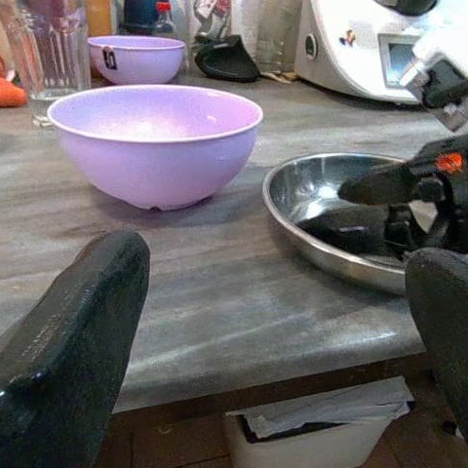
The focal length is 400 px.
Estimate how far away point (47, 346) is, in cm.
5.8
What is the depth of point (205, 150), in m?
0.224
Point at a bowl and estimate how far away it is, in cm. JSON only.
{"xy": [161, 146], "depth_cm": 21.3}
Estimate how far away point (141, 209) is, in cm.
27.3
